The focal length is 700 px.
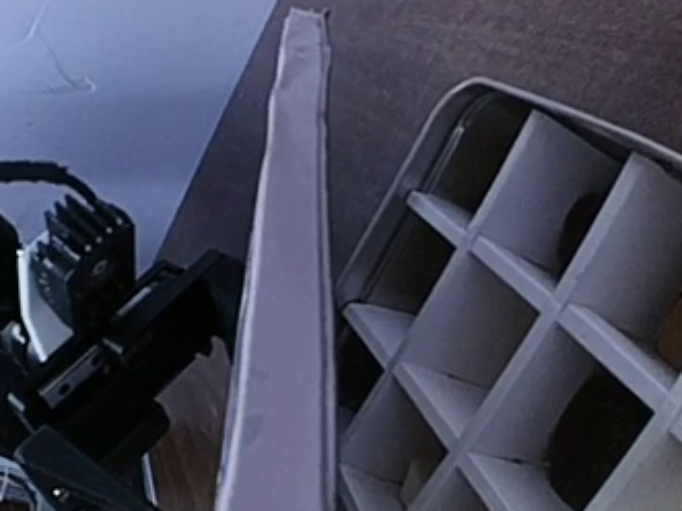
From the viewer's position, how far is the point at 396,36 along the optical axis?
0.409m

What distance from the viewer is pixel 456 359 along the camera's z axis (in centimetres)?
22.9

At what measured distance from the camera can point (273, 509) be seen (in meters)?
0.073

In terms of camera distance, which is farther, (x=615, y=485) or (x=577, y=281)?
(x=577, y=281)

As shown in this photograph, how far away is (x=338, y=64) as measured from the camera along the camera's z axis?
0.470 meters

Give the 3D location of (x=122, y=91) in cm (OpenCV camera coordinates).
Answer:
(-22.2, -16.8, 67.9)

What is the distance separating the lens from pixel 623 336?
6.75 inches

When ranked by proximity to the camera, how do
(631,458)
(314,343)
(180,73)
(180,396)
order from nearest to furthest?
(314,343)
(631,458)
(180,396)
(180,73)

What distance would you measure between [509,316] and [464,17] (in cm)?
18.8

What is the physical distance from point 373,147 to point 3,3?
0.453m

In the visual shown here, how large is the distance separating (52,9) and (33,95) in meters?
0.091

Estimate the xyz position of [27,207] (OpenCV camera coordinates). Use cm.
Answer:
(-32.0, -4.8, 66.5)

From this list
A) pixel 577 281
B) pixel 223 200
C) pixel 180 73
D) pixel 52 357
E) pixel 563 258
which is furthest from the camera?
pixel 180 73

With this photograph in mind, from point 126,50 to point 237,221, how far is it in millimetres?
262

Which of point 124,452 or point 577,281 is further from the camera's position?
point 124,452

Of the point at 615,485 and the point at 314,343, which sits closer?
the point at 314,343

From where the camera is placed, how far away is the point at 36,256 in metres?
0.229

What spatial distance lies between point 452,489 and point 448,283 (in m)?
0.063

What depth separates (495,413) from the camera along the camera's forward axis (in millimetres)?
186

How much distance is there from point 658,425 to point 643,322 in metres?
0.058

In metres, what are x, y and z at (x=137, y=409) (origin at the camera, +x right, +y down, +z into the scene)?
(-0.093, 0.072, 0.309)

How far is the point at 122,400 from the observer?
0.302m

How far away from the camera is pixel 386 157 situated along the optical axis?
37.3 cm
